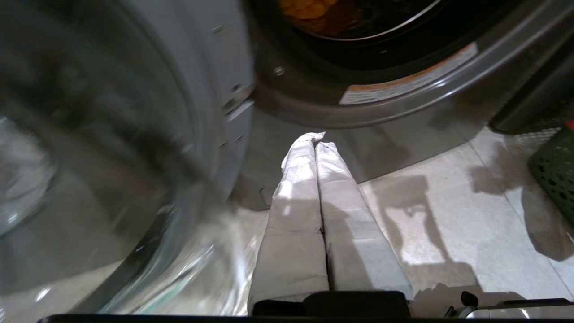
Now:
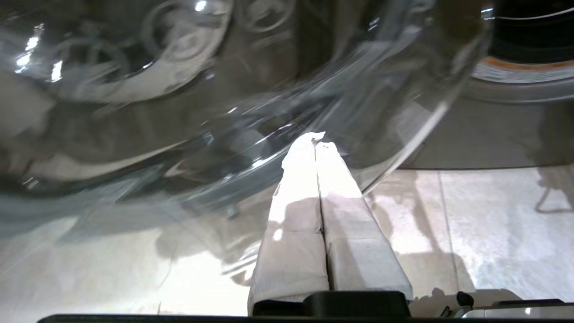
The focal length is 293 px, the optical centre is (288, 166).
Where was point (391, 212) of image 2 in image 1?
hidden
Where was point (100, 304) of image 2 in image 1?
out of view
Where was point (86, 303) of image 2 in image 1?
out of view
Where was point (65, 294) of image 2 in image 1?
out of view
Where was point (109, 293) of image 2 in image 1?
out of view
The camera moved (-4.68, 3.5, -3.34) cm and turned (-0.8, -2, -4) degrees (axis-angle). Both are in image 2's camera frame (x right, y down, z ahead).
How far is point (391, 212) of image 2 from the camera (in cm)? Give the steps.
In image 1: hidden, so can't triangulate
Estimated depth ≈ 72.5 cm
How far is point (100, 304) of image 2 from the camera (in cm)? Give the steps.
In image 1: out of view, so can't triangulate
Estimated depth ≈ 63.6 cm
